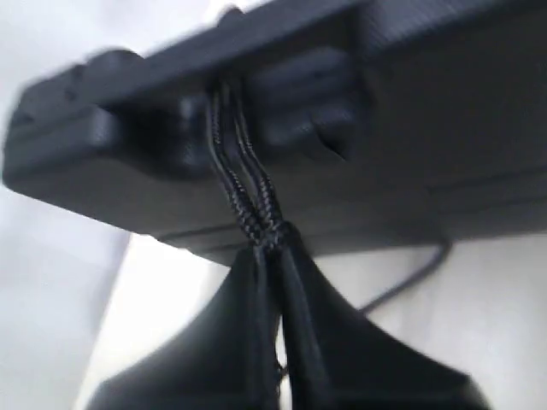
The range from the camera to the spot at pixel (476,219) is 24.2 centimeters.
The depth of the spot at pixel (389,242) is 28.8 centimeters.
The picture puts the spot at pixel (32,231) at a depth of 36.6 centimeters.
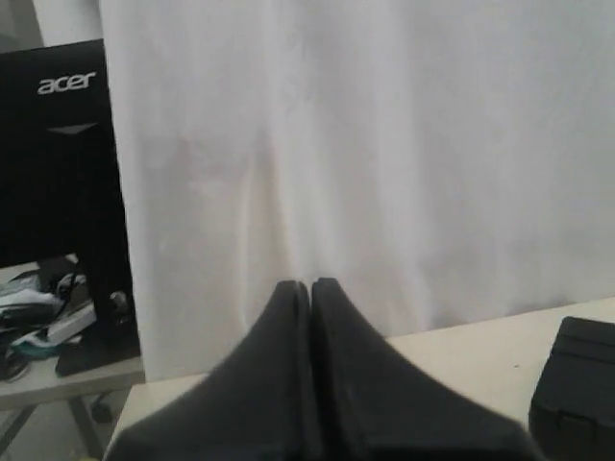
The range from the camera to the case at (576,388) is 47.3 centimeters.
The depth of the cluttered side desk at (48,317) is 98.9 centimeters.
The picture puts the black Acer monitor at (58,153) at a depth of 77.4 centimeters.
